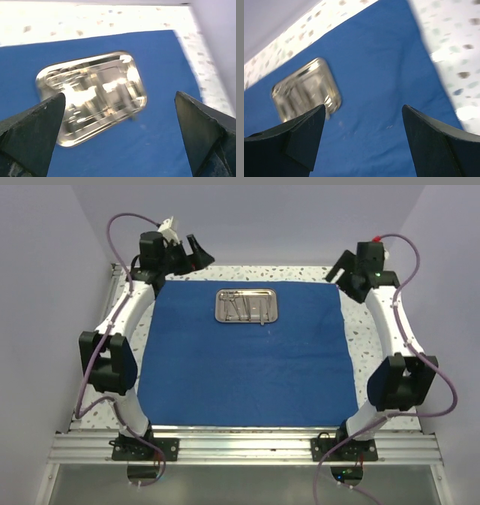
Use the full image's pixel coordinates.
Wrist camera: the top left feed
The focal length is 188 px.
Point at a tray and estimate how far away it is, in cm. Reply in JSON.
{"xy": [142, 90], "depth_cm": 48.1}
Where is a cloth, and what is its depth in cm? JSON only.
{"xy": [166, 61], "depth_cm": 56.6}
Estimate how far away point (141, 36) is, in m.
0.538
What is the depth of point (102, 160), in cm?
37.3
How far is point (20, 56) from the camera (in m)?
0.343
